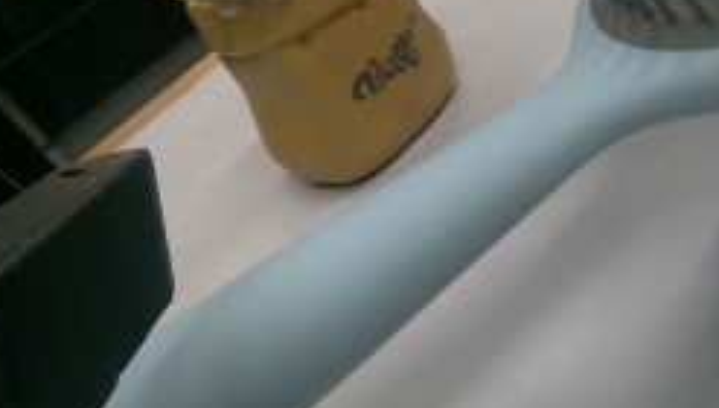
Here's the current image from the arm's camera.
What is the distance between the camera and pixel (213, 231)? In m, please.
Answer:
The range from the camera to pixel (213, 231) is 0.27 metres.
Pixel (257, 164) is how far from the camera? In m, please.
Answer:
From where the picture was taken, pixel (257, 164) is about 0.30 metres away.
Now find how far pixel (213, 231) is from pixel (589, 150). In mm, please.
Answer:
From pixel (589, 150) to pixel (213, 231) it is 194 millimetres.
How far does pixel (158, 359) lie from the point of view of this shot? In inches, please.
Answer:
Looking through the camera, pixel (158, 359) is about 3 inches away.
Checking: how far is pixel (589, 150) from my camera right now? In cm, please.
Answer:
In camera coordinates, pixel (589, 150) has a depth of 11 centimetres.
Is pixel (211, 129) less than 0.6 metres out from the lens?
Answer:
Yes
